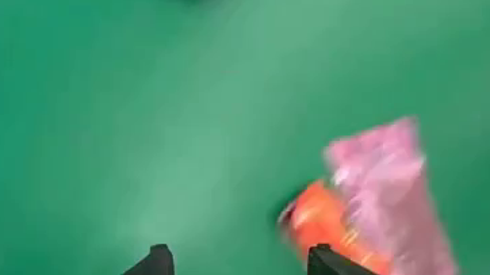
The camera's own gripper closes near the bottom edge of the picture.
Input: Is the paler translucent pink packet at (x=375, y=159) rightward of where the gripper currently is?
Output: Yes
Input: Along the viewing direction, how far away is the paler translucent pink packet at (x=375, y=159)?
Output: 11 inches
